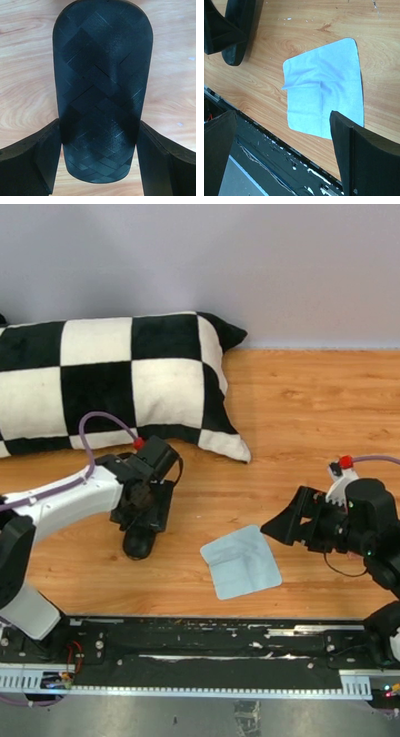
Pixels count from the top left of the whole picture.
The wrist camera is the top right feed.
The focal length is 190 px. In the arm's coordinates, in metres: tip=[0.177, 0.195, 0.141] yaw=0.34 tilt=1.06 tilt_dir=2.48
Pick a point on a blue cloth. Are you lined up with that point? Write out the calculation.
Blue cloth: pixel (325, 89)
Where the gripper would land if lowered vertically: (354, 102)
Error right in the picture ≈ -0.043 m
Error up in the picture ≈ 0.015 m
Picture right, in the arm's axes = (cos(yaw), sin(yaw)) = (cos(0.34), sin(0.34)) = (0.943, 0.333)
Picture up, in the arm's axes = (-sin(yaw), cos(yaw)) = (-0.333, 0.943)
Move = error right × picture right + error up × picture up = -0.043 × (0.943, 0.333) + 0.015 × (-0.333, 0.943) = (-0.046, 0.000) m
New position = tip + move = (0.177, 0.195) + (-0.046, 0.000) = (0.131, 0.195) m
Length of the move = √((-0.046)² + 0.000²) = 0.046 m
Lined up (within 0.02 m)? 0.046 ≥ 0.02, so no
